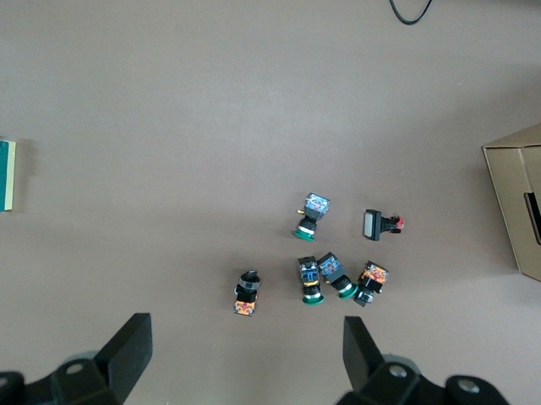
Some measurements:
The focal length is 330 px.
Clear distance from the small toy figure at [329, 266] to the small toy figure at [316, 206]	3.9cm
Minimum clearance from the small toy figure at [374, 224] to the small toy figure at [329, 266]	6.2cm
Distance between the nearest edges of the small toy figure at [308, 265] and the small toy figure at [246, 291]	7.1cm
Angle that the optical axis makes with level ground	83°
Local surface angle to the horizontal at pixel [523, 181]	86°
